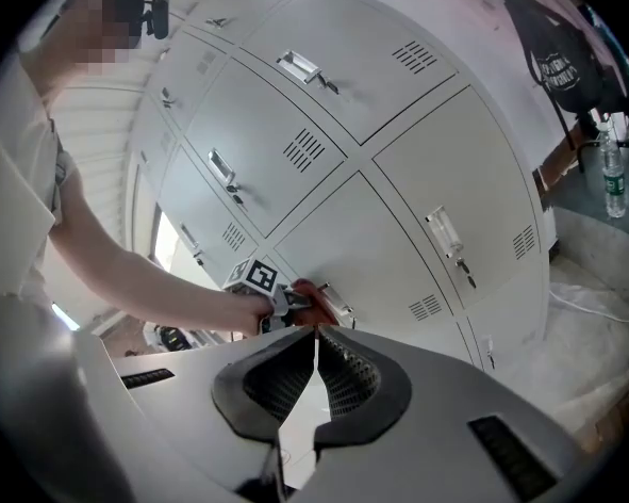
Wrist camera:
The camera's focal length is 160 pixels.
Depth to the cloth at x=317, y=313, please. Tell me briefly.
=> The camera is separated from the cloth at x=317, y=313 by 360 mm.
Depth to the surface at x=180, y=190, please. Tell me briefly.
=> The camera is separated from the surface at x=180, y=190 by 422 mm.
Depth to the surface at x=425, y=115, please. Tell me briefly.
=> The camera is separated from the surface at x=425, y=115 by 199 mm.
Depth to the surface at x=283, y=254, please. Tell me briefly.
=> The camera is separated from the surface at x=283, y=254 by 388 mm.
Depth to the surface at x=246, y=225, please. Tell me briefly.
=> The camera is separated from the surface at x=246, y=225 by 388 mm.
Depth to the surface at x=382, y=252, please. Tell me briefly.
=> The camera is separated from the surface at x=382, y=252 by 316 mm.
